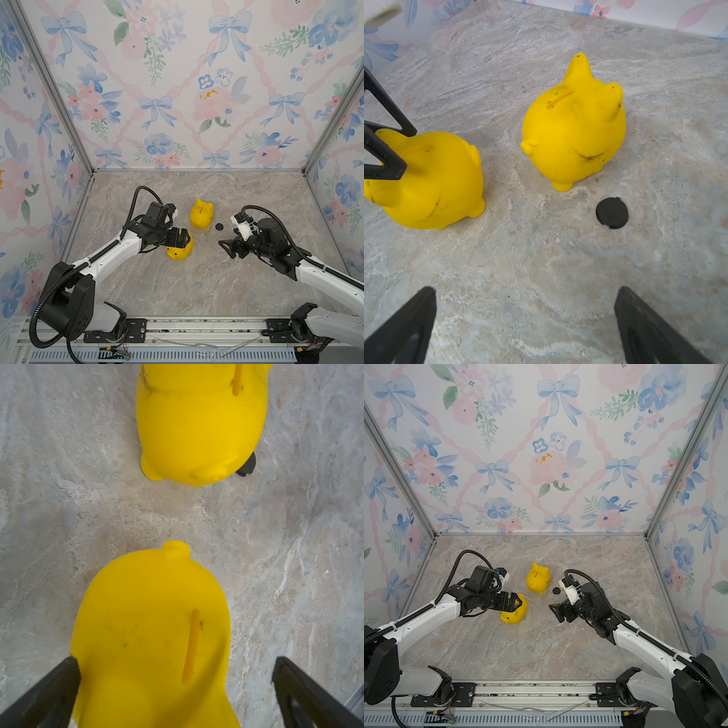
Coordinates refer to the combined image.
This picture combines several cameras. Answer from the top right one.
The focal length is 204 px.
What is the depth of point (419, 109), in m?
0.41
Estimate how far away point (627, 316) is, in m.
0.08
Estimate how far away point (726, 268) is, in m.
0.20
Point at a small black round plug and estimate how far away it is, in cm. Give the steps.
Position in the image: (611, 212)
Edge pixels: (596, 217), (627, 209)
Apparent size = sqrt((627 - 596)**2 + (217 - 209)**2) = 32 px
Real size ~ 3.7 cm
Depth = focal length * real size / apparent size = 204 * 3.7 / 32 = 23.6 cm
